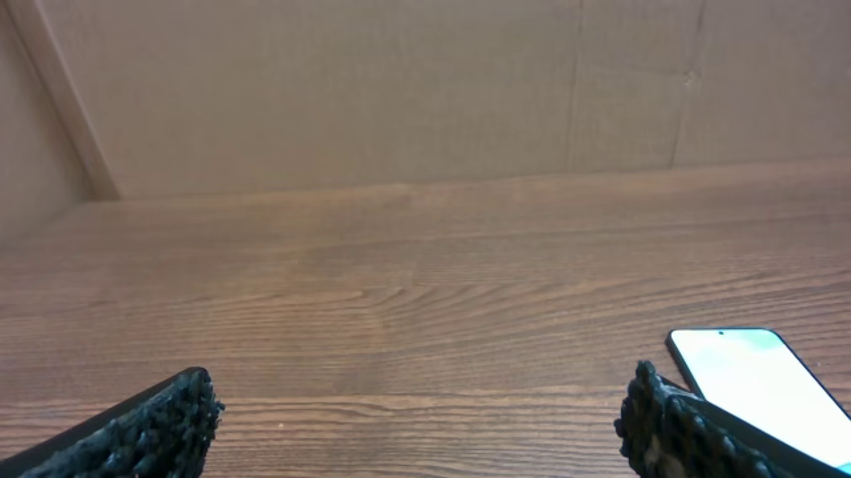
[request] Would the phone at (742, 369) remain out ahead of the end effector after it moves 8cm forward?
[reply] yes
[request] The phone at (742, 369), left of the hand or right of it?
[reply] right
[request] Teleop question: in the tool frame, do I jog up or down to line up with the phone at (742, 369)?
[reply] down
